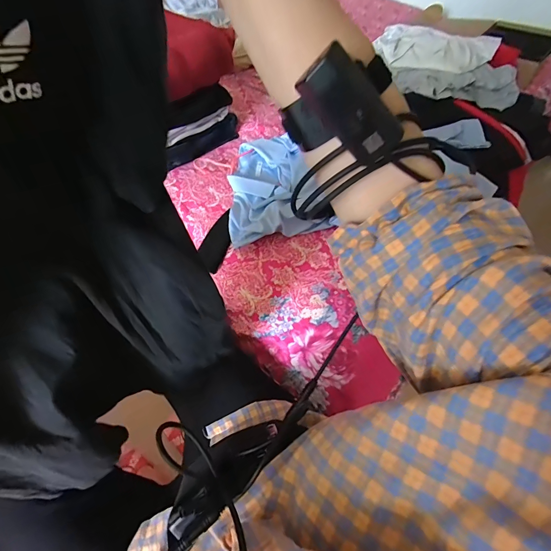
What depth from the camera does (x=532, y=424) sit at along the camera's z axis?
16.4cm

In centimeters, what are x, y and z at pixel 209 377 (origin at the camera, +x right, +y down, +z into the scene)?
(-11.4, 17.6, 56.8)

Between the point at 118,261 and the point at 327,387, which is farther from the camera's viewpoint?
the point at 327,387

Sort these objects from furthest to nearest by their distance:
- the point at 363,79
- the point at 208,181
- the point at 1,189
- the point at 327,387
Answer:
the point at 208,181 → the point at 327,387 → the point at 1,189 → the point at 363,79

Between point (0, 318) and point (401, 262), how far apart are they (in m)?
0.391

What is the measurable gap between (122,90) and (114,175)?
0.079 metres

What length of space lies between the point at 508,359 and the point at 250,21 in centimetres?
25.9

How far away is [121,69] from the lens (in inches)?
10.57

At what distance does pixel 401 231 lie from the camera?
0.764ft

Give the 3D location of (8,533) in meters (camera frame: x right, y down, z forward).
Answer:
(-0.344, 0.333, 0.424)

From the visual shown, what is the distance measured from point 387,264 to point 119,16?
10.60 inches

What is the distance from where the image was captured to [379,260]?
247mm

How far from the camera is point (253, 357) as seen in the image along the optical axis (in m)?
0.696

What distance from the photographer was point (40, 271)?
1.173ft

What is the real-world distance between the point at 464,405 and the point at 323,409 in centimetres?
47.6

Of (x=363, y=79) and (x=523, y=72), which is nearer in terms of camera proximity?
(x=363, y=79)

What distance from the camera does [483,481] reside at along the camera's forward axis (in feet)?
0.602

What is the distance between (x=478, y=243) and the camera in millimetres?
210

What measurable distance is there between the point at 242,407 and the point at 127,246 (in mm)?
337

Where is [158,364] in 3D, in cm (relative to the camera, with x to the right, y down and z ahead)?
(-16.3, 12.4, 45.8)

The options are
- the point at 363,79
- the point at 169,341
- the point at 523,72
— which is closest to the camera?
the point at 363,79

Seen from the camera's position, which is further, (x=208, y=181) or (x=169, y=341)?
(x=208, y=181)

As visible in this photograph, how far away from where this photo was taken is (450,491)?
194 mm
